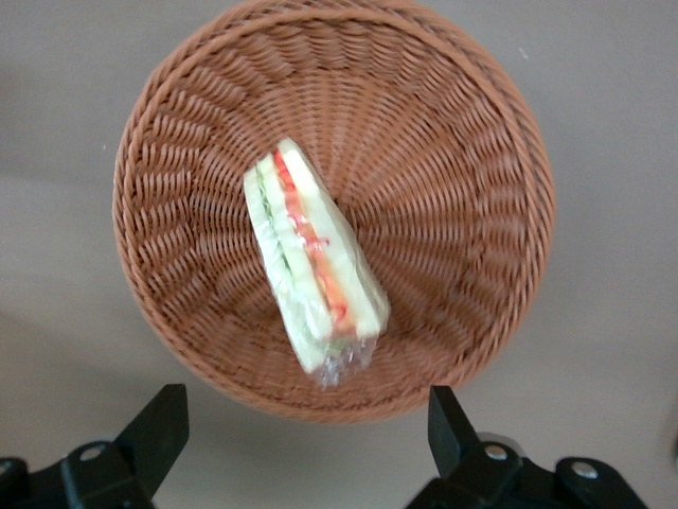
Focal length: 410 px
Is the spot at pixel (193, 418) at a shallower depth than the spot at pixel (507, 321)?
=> No
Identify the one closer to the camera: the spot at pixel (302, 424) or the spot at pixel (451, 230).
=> The spot at pixel (451, 230)
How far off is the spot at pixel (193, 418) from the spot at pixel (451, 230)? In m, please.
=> 0.287m
